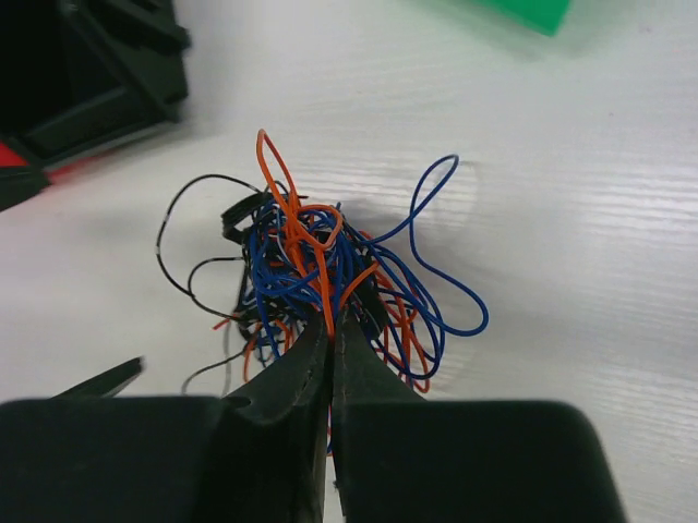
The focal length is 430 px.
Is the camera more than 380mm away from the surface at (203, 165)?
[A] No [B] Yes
A
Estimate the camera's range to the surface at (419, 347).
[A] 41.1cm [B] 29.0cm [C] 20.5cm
C
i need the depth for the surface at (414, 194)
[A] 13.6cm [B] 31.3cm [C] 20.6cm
C
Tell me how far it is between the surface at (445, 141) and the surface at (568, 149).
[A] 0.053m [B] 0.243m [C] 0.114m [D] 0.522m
A
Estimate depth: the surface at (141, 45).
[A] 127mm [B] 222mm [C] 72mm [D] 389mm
B
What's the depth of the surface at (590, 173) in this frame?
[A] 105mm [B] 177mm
B
